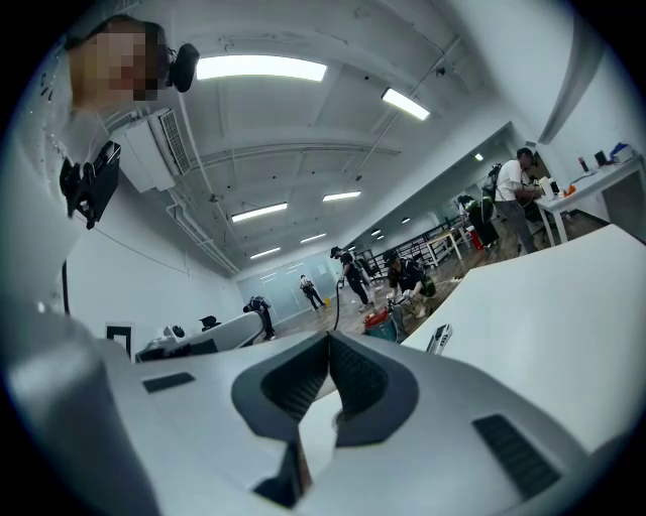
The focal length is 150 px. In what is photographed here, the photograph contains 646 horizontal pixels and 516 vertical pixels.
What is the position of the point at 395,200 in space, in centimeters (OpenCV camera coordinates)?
(232.9, -189.3, 471.2)

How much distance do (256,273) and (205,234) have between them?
3159 mm

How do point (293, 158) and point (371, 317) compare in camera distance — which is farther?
point (293, 158)

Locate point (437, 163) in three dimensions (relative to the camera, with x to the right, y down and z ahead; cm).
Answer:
(292.8, -243.2, 311.1)

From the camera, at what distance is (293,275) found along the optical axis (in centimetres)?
569.6

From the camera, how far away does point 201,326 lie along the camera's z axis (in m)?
2.415

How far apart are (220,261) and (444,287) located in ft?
19.037

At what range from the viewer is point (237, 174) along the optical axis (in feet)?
9.080

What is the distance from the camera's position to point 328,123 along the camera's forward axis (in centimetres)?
237.6

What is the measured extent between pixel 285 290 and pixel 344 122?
5.402 meters

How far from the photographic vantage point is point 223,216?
9.473ft

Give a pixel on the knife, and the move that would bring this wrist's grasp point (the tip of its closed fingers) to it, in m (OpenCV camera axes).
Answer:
[439, 338], offset (0.273, 0.140, 0.176)

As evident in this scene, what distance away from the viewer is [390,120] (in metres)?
2.620

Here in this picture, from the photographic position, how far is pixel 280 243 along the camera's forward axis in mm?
5978

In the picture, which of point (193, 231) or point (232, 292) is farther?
point (232, 292)

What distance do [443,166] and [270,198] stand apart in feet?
15.663

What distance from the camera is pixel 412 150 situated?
11.542 ft

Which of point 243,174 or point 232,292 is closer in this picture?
point 243,174
